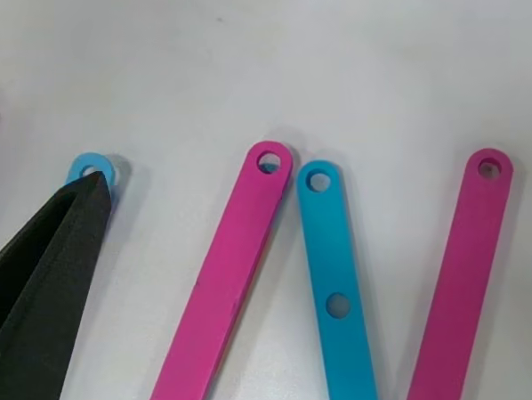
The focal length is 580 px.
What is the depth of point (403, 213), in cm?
23.2
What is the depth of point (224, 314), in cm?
22.3
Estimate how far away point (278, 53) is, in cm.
25.7
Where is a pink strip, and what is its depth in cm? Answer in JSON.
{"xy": [213, 310], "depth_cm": 22.3}
